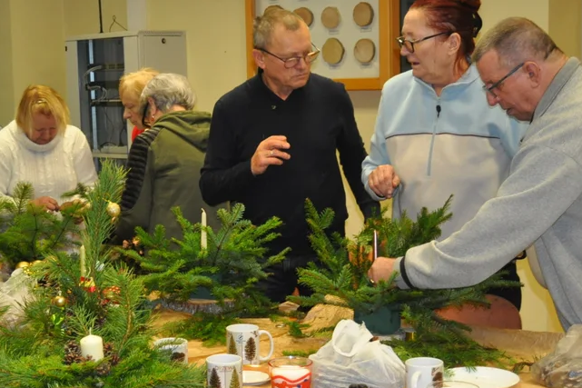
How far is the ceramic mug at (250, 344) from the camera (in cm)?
247.5
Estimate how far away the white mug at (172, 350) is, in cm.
240.0
